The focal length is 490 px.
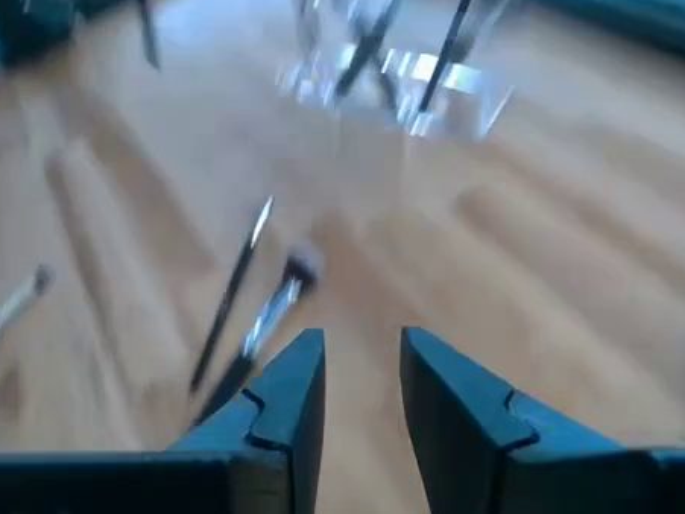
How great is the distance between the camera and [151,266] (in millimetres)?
328

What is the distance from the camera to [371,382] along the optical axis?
25.0 cm

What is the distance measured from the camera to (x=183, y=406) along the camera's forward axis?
0.26 m

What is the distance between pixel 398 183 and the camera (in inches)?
12.69

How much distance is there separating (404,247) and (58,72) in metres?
0.45

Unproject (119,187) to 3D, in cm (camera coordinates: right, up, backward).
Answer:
(-17.8, 5.5, -38.4)

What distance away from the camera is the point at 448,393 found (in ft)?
0.25

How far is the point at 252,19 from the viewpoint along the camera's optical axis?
19.20 inches

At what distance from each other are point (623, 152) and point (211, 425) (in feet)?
1.01

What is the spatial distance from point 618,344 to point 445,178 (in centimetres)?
13.7

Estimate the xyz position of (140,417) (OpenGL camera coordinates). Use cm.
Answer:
(-11.2, -8.9, -26.6)

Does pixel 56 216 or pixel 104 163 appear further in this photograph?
pixel 104 163

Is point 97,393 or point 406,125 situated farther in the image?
point 406,125

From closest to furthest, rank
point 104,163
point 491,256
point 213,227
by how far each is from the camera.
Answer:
1. point 491,256
2. point 213,227
3. point 104,163

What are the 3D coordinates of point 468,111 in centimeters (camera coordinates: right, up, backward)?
(8.7, 10.0, -34.6)

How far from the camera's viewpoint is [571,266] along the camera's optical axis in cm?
26.3

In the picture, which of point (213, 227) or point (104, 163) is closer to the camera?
point (213, 227)

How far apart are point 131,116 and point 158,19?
0.17 meters

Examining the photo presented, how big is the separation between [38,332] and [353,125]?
259mm

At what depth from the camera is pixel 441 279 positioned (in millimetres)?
276

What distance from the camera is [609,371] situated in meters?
0.23

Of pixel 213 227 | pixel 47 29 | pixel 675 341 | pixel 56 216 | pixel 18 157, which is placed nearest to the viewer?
pixel 675 341
